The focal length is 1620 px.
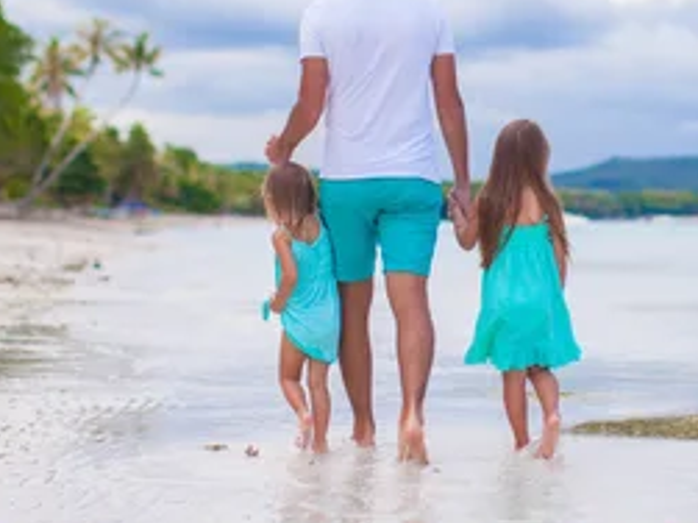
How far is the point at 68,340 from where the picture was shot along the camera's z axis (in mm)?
13734

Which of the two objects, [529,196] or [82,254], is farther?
[82,254]

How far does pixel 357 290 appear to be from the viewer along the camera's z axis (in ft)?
24.2

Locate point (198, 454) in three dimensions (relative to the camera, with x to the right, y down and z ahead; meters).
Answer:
(-0.66, 0.86, 7.38)

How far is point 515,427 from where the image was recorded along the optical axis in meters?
7.58

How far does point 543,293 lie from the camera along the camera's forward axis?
7622mm

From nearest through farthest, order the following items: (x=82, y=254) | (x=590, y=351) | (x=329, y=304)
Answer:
(x=329, y=304) → (x=590, y=351) → (x=82, y=254)

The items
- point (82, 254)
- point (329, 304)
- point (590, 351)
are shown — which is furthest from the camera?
point (82, 254)

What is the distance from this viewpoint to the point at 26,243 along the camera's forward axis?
4391 centimetres

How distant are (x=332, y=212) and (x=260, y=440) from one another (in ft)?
4.47

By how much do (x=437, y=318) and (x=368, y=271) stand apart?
12.3m

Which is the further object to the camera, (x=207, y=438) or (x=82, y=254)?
(x=82, y=254)

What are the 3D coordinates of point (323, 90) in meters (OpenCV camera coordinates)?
(-0.11, -0.74, 7.02)

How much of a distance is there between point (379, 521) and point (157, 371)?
605 cm

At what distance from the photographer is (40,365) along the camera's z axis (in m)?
11.4

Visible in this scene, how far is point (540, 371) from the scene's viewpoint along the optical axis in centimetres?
769

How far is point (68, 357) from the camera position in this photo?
12177 millimetres

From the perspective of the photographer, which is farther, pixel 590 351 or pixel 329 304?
pixel 590 351

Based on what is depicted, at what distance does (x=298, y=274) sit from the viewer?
7.56 m

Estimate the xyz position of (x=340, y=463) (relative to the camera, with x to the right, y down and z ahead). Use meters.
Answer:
(-0.03, 0.88, 7.13)

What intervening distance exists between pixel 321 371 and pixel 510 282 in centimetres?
98

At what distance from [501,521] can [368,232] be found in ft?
6.27

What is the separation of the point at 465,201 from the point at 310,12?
108cm
